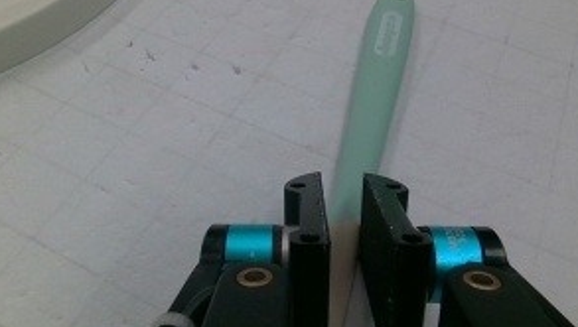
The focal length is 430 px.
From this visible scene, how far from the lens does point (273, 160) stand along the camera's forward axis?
12.6 centimetres

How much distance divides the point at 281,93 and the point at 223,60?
0.02 meters

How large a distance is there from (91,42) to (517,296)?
14.9cm

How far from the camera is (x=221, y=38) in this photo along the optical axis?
155mm

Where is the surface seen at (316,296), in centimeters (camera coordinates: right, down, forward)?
(0.5, 2.3, 7.2)

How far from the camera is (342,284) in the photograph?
0.09m

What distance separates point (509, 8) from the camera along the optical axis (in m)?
0.17

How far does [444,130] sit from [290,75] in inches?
2.10

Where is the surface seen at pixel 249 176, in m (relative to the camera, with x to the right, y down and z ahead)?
(-0.011, 0.004, 0.123)

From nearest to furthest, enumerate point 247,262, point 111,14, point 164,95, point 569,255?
point 247,262 < point 569,255 < point 164,95 < point 111,14

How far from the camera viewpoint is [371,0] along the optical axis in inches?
6.74

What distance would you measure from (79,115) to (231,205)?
0.188 feet

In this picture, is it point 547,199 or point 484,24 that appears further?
point 484,24

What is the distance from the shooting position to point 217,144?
0.422ft

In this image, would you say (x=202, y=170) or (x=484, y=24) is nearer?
(x=202, y=170)

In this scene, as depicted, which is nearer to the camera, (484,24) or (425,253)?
(425,253)

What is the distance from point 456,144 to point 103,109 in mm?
110

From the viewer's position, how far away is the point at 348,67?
14.9cm

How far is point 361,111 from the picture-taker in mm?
136

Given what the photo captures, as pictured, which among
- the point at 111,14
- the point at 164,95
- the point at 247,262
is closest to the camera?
the point at 247,262

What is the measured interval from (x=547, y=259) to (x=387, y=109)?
0.205ft

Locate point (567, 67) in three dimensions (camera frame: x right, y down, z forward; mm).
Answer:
(101, -35, 154)

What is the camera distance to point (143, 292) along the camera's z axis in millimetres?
102
